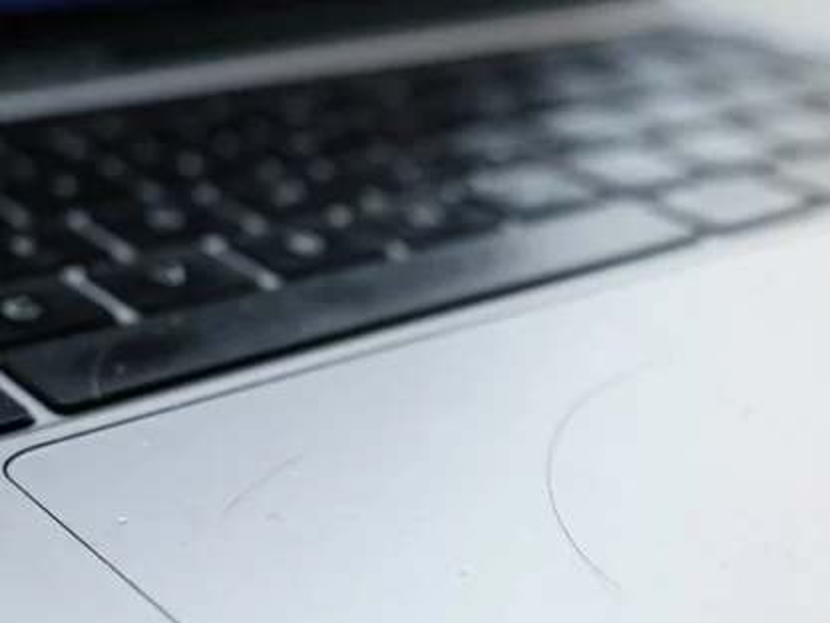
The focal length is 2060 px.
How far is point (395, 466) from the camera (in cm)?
19.7
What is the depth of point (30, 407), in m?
0.204
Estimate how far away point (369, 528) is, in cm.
18.7
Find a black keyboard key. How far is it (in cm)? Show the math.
Location: (335, 305)
Endpoints: (24, 383), (681, 227)
Size in pixels = √((681 - 24)² + (383 - 227)²) = 675 px
True size ≈ 7.4 cm
Depth = focal length × true size / size in pixels = 2060 × 7.4 / 675 = 22.6 cm
